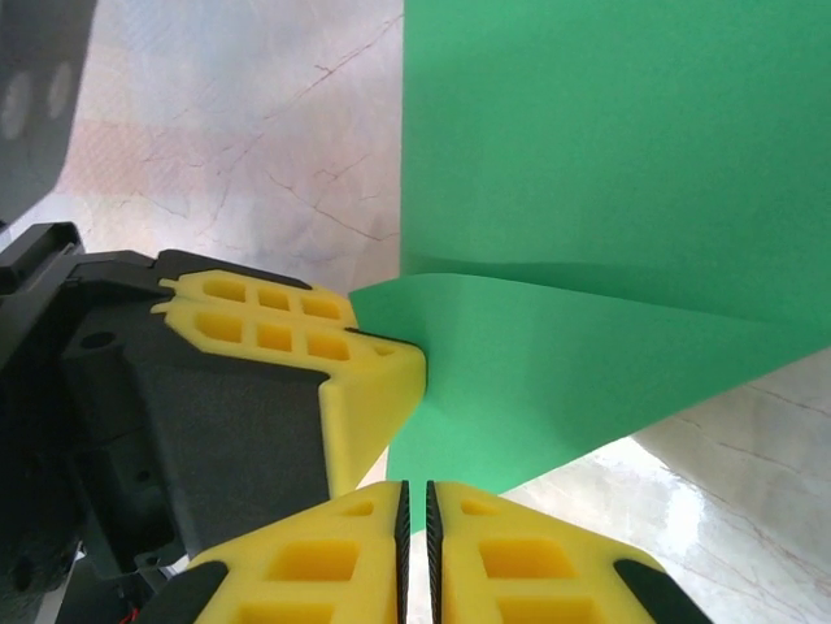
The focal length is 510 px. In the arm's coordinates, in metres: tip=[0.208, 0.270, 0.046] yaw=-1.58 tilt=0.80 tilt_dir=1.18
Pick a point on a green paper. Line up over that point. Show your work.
Green paper: at (543, 373)
Where the gripper would land: (521, 444)
Offset right in the picture ≈ 0.005 m
Offset up in the picture ≈ 0.018 m
Picture right, in the arm's axes = (cos(yaw), sin(yaw)) = (cos(-1.58), sin(-1.58)) = (-0.009, -1.000)
Picture up, in the arm's axes = (-sin(yaw), cos(yaw)) = (1.000, -0.009)
Move = offset right × picture right + offset up × picture up = 0.005 × (-0.009, -1.000) + 0.018 × (1.000, -0.009) = (0.018, -0.005) m
Goal = tip + move = (0.208, 0.270) + (0.018, -0.005) = (0.226, 0.265) m
Distance to move = √(0.018² + (-0.005)²) = 0.019 m
Lined up before the move (within 0.02 m)? 0.019 < 0.02, so yes
